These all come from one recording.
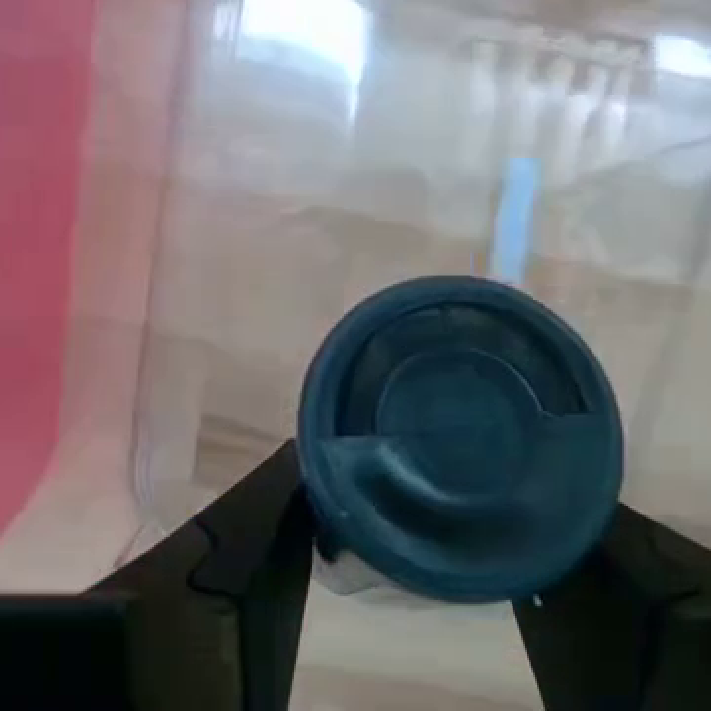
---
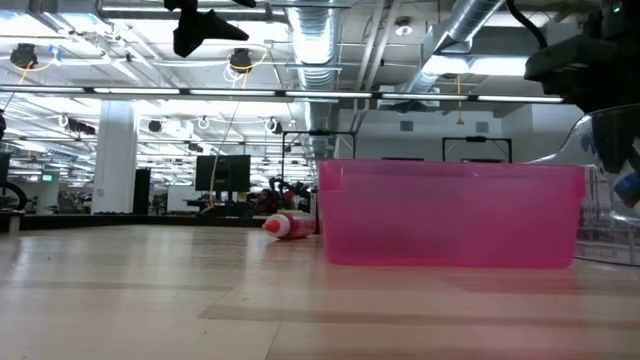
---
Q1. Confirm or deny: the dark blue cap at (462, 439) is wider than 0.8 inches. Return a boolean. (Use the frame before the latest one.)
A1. True

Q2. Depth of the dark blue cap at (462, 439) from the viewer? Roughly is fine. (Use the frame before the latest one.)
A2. Approx. 3 inches

